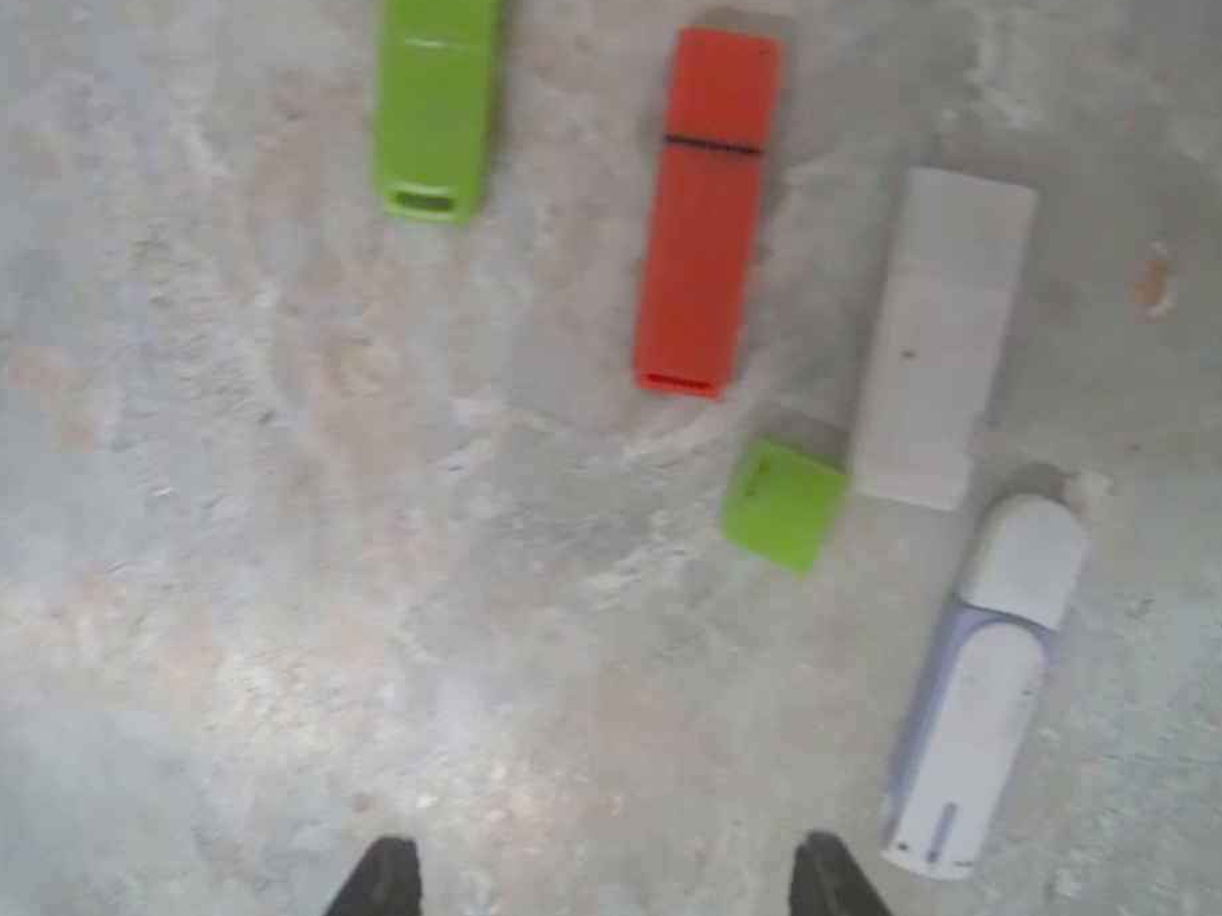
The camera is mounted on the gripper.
<question>How far apart are the lilac-white drive at (978, 694) and the red drive at (710, 215) in real space, point to point?</question>
<answer>9 centimetres</answer>
<question>Give me the range from the camera to the capped green drive at (444, 16).</question>
<answer>15 centimetres</answer>
<question>How wide is the white drive at (940, 338) from the gripper's point of view?</question>
<answer>2 centimetres</answer>
